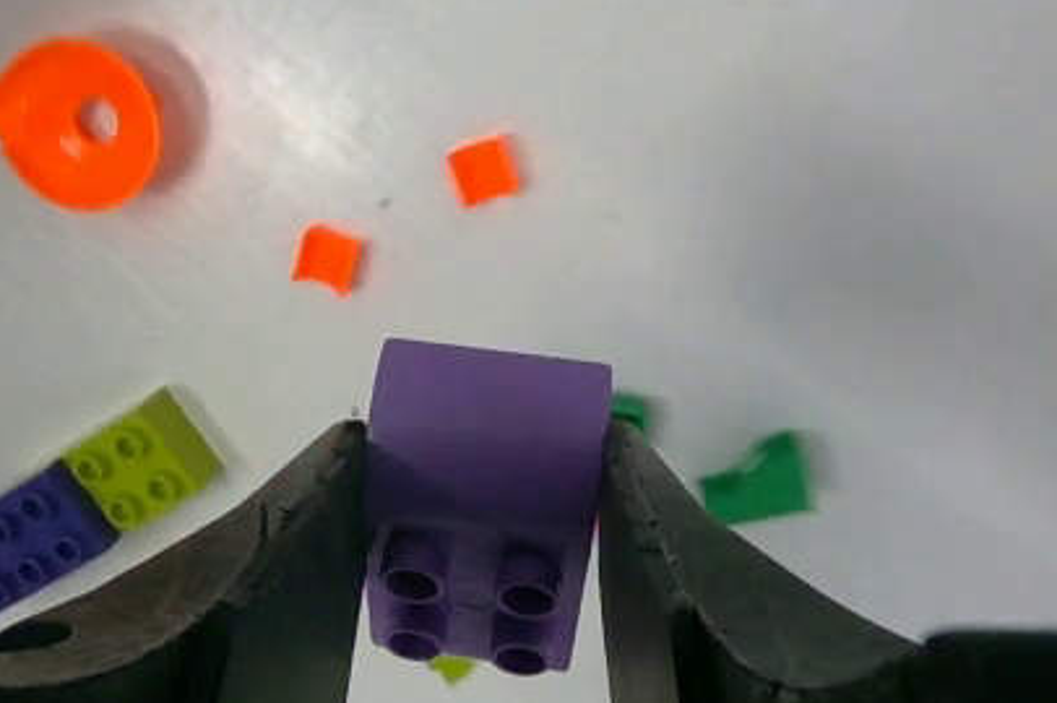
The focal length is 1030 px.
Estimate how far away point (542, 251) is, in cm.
29.1
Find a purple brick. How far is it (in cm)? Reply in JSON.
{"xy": [482, 472], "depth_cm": 13.7}
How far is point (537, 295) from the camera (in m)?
0.295
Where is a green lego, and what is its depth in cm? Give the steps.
Pixel: (147, 464)
Opposite edges: (95, 495), (197, 428)
Size in pixels = √((197 − 95)² + (495 − 428)²) = 122 px
Real size ≈ 3.6 cm
Distance from the camera = focal length × real size ÷ size in pixels = 1030 × 3.6 ÷ 122 = 30.4 cm
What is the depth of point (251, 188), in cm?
29.6
